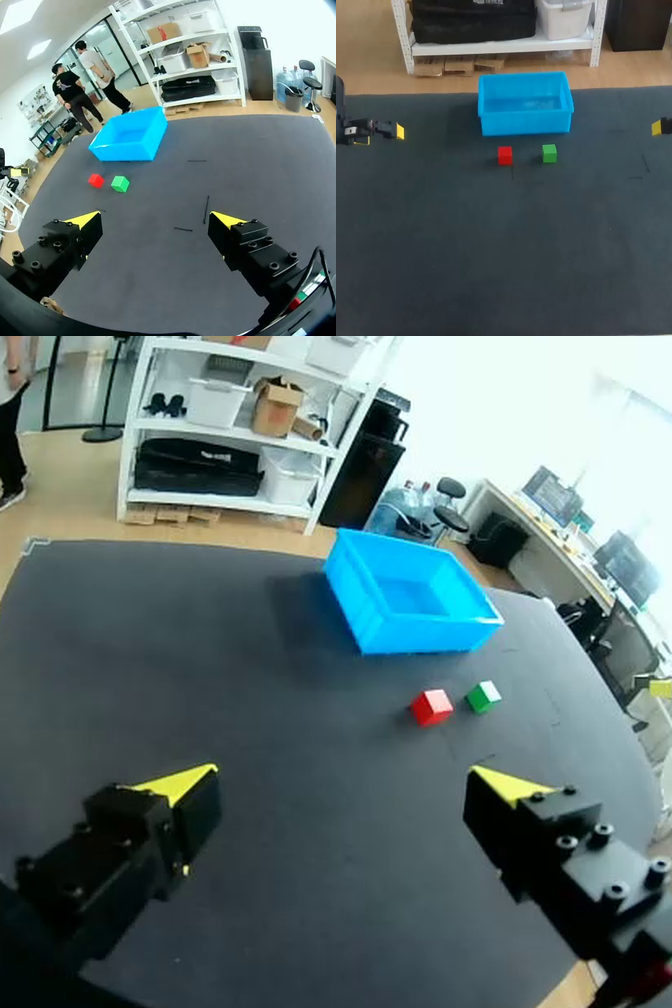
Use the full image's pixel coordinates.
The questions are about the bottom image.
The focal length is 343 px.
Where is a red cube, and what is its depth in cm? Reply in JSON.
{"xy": [432, 710], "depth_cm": 35.4}
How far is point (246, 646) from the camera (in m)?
0.345
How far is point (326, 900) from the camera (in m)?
0.209
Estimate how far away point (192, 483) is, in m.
1.502
